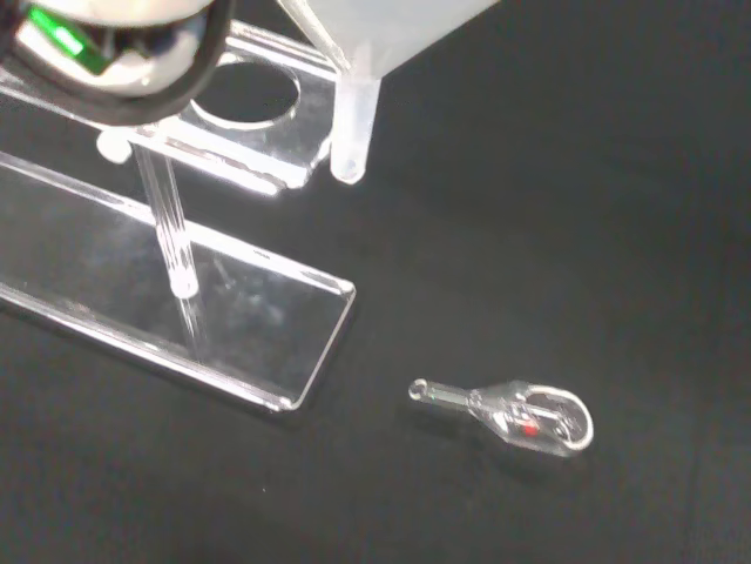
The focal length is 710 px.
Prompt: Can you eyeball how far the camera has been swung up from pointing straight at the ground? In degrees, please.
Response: 35

